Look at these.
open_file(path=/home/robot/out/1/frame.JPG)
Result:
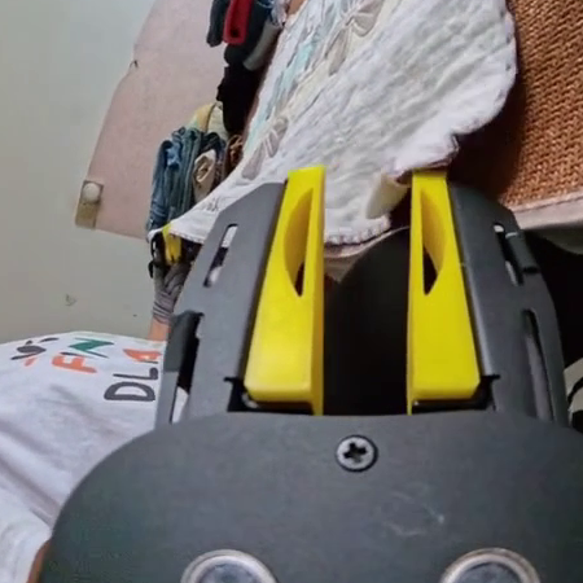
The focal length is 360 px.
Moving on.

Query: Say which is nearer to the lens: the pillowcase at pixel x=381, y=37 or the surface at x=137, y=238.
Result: The pillowcase at pixel x=381, y=37.
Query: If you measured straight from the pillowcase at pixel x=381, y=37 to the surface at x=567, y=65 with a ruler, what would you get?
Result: 18.8 cm.
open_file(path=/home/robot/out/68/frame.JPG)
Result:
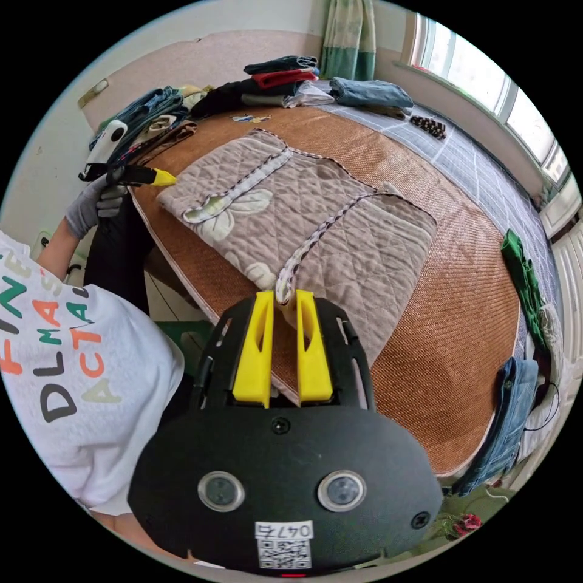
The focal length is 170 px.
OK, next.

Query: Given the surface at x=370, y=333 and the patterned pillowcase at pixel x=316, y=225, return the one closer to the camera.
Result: The surface at x=370, y=333.
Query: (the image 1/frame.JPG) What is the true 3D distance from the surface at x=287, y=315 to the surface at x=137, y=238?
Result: 173.9 cm.
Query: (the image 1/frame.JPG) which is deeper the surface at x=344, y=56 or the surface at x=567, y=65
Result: The surface at x=344, y=56.
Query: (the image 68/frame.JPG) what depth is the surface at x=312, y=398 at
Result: 6.1 cm.
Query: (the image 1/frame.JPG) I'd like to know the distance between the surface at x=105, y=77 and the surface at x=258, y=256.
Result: 191.1 cm.
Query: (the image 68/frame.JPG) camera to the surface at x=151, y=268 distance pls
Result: 49.5 cm.
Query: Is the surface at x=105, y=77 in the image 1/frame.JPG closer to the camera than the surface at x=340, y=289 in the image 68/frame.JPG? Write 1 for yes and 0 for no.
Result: 0
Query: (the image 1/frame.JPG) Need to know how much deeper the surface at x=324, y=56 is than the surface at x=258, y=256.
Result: 29.7 cm.
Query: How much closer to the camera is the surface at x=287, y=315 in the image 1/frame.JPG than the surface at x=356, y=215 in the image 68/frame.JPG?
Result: 15.6 cm.
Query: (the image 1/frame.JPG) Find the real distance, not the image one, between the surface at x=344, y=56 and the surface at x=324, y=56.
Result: 9.4 cm.
